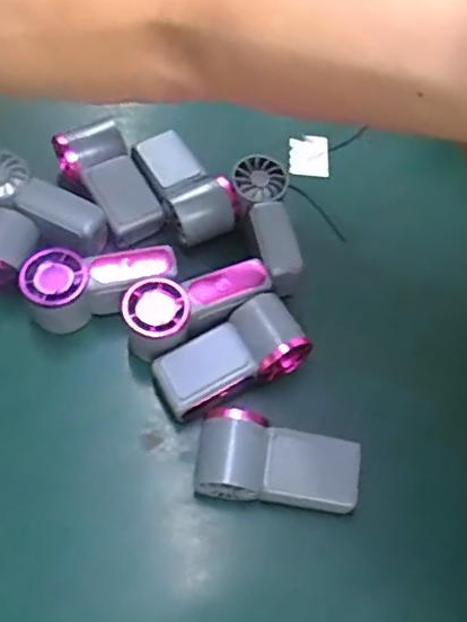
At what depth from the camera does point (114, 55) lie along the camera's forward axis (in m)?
0.349

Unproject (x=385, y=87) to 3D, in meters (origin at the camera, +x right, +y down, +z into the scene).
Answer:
(0.062, -0.092, 0.268)

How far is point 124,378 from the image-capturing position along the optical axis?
427 millimetres

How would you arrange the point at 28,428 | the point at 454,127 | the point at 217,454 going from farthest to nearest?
the point at 28,428, the point at 217,454, the point at 454,127

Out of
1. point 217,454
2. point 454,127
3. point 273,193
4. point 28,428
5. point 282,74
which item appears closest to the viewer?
point 454,127

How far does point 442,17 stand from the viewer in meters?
0.247

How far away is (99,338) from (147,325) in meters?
0.051

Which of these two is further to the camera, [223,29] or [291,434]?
[291,434]

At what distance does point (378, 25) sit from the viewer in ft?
0.860

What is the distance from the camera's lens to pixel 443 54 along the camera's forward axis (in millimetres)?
247

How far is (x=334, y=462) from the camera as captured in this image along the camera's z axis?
384mm

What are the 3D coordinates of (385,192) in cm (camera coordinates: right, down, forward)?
(11.6, -9.1, 50.0)

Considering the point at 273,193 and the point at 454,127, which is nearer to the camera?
the point at 454,127

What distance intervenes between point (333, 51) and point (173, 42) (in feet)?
0.341

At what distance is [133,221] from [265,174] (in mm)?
95

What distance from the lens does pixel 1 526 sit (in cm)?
38.3

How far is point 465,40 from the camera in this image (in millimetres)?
240

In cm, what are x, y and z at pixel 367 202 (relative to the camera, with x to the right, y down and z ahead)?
(10.2, -8.3, 49.7)

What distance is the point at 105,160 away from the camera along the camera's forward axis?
0.467 metres

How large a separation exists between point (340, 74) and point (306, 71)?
0.018 meters

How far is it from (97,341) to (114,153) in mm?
137

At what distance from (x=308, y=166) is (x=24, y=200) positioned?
21.1cm

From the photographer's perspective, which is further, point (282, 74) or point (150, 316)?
point (150, 316)
